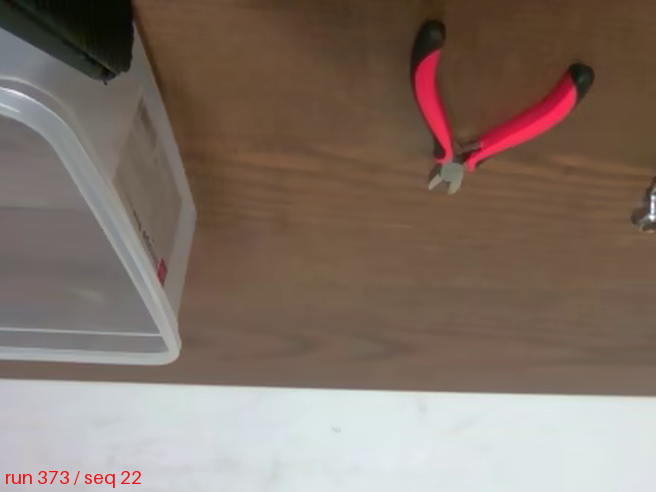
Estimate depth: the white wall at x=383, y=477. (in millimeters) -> 519 mm
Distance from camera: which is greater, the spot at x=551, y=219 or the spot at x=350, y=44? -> the spot at x=551, y=219
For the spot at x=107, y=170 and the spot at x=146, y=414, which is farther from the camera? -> the spot at x=146, y=414
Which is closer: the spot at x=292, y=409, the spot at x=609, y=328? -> the spot at x=609, y=328
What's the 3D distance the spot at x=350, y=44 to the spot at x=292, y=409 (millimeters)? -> 403 mm
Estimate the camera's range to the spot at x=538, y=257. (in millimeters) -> 377 mm
